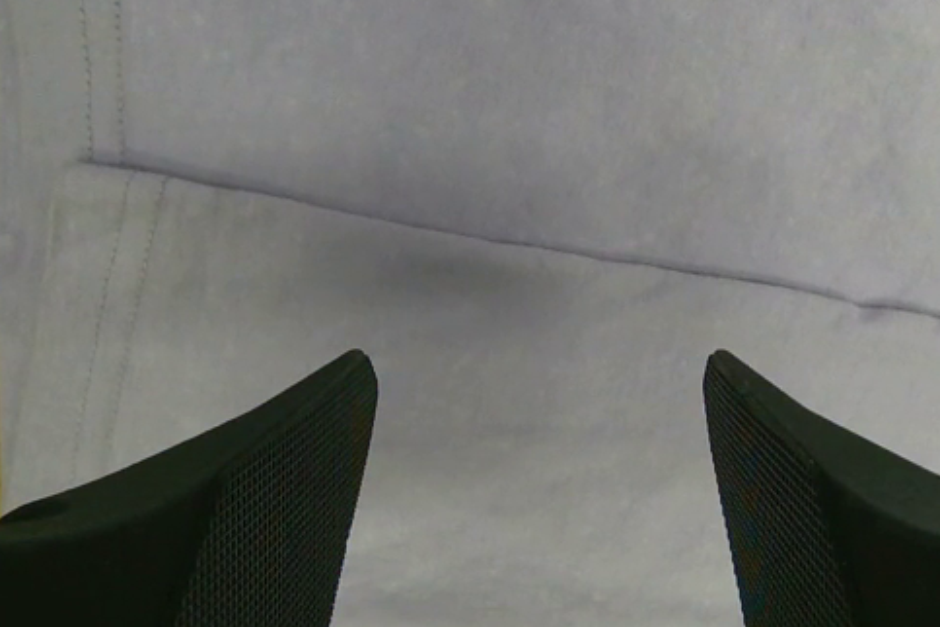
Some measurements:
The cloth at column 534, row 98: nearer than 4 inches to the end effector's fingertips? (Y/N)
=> Y.
